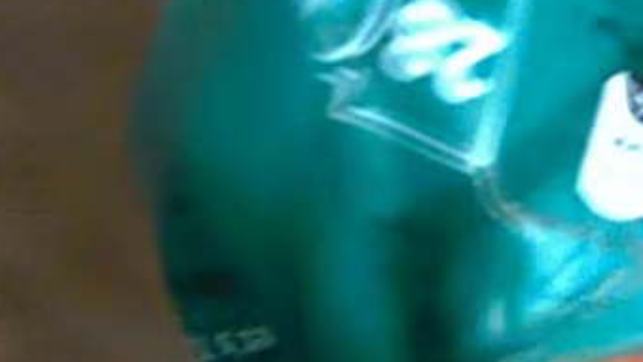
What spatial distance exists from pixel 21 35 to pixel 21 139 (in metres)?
0.025

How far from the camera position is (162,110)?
0.154 meters

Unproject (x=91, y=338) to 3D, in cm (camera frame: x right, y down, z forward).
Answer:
(-6.2, 4.3, 17.5)

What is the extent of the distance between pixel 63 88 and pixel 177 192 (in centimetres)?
3.7

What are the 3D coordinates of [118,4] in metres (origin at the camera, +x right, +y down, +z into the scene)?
(-0.046, -0.040, 0.152)

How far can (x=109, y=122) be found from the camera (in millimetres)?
159

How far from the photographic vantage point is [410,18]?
0.131 meters

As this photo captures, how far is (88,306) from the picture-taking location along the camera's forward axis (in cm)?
17.3

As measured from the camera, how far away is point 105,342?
0.574ft

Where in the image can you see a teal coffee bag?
[435, 169]

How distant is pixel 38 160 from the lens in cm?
16.5

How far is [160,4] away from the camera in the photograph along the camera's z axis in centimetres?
15.1

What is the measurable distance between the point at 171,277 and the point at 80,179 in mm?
33

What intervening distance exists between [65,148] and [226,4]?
56 mm

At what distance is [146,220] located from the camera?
0.164 meters
